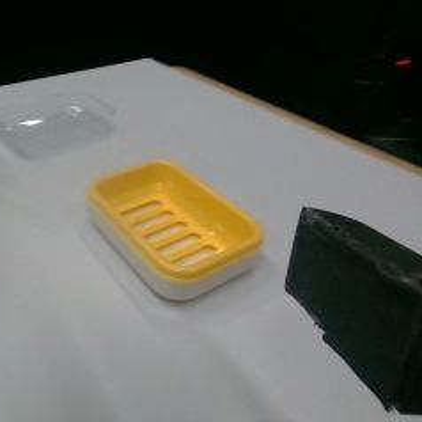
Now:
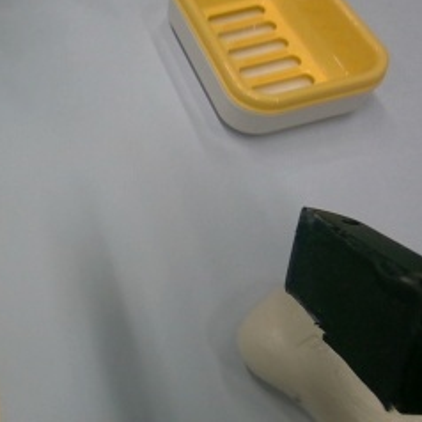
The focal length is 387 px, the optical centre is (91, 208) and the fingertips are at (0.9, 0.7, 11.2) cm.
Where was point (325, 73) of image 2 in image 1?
[222, 242]
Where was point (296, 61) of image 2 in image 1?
[197, 236]
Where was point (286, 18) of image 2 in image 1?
[179, 206]
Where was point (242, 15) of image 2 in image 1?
[145, 208]
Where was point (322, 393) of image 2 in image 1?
out of view
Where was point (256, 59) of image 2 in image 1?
[167, 239]
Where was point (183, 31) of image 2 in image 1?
[103, 225]
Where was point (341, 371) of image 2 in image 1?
out of view
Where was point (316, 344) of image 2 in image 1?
out of view
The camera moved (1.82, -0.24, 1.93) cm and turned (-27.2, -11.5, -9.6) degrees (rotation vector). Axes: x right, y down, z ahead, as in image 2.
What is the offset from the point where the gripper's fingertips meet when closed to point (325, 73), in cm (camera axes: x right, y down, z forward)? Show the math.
Same point in image 1: (222, 242)
Lens distortion: small, but there's too little parallax to triangulate reliably
Estimated depth ≈ 24.3 cm
Right of the camera ≈ 14.8 cm
Down from the camera ≈ -8.6 cm
From the fingertips = (right, down, depth) − fingertips = (14.8, -8.6, 24.3) − (0.9, 0.7, 11.2) = (13.9, -9.3, 13.1) cm
If I closed now, would that point be between the fingertips? no
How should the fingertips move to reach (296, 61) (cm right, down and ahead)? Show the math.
Same point in image 1: (197, 236)
Lens distortion: small, but there's too little parallax to triangulate reliably
Estimated depth ≈ 25.3 cm
Right of the camera ≈ 13.6 cm
Down from the camera ≈ -9.8 cm
From the fingertips = (right, down, depth) − fingertips = (13.6, -9.8, 25.3) − (0.9, 0.7, 11.2) = (12.7, -10.5, 14.1) cm
If I closed now, would that point be between the fingertips? no
